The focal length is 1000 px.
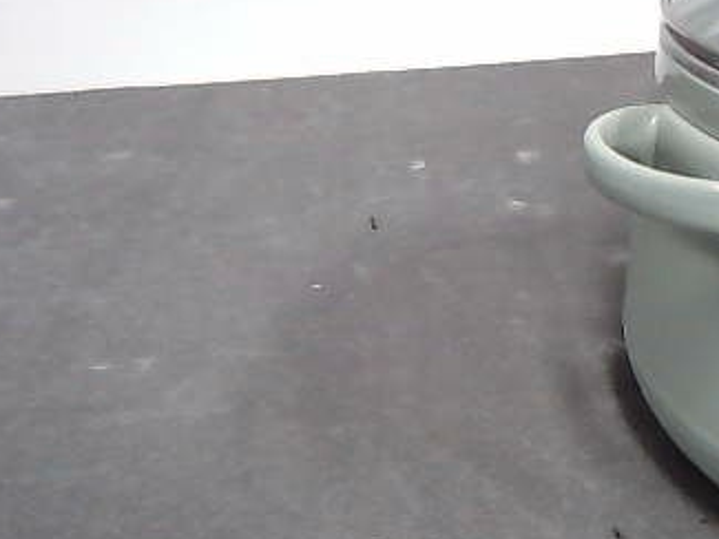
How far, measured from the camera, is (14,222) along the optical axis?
1.838ft

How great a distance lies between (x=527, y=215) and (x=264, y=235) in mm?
135

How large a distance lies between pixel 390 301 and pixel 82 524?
172 millimetres

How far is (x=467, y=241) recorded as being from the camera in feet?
1.62

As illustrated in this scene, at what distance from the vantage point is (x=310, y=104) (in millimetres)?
707

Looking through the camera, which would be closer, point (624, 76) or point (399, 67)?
point (624, 76)

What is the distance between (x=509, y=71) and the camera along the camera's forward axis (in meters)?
0.75

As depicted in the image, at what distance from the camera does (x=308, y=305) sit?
448 mm

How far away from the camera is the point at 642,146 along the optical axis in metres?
0.28

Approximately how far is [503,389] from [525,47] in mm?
465

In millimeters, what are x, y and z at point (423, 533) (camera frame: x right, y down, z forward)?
(20, 83, 308)

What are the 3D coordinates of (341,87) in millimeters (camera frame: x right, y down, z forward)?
(-12, -129, 738)

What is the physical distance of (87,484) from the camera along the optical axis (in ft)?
1.13

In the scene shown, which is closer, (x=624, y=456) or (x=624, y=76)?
(x=624, y=456)

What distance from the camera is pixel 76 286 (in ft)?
1.59

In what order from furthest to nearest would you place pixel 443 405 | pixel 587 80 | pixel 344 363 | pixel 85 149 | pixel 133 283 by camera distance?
pixel 587 80
pixel 85 149
pixel 133 283
pixel 344 363
pixel 443 405

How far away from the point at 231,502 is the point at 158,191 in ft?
0.96

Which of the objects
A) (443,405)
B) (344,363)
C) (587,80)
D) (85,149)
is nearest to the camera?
(443,405)

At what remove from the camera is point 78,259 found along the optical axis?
0.51m

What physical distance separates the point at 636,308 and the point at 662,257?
36 mm

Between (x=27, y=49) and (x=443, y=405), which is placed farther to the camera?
(x=27, y=49)

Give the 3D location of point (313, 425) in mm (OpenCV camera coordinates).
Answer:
(-17, 57, 366)

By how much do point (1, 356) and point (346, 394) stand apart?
14.9cm
